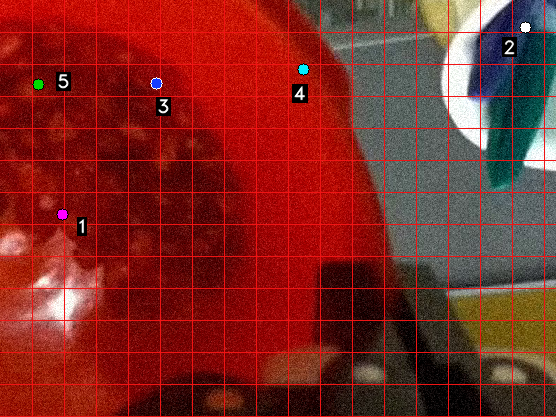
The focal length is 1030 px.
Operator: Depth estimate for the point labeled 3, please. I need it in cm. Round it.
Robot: 20
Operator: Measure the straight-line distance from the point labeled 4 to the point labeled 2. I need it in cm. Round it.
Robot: 13
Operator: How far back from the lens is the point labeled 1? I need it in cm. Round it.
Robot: 20
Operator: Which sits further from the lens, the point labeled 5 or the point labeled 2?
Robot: point labeled 2
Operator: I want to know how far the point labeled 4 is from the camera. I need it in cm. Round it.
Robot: 16
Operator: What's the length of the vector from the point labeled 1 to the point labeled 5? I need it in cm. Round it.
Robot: 3
